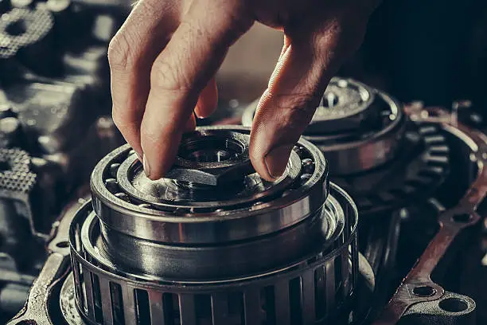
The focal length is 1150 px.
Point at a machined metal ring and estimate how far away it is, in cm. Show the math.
Location: (208, 211)
Endpoints: (93, 205), (327, 195)
Span in the image = sqrt((327 - 93)^2 + (205 - 195)^2) = 234 px
True span: about 9.8 cm
Depth = focal length * true span / span in the image = 1150 * 9.8 / 234 = 48.2 cm
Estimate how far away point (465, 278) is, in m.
0.608
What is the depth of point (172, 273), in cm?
48.3
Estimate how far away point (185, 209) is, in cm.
47.6
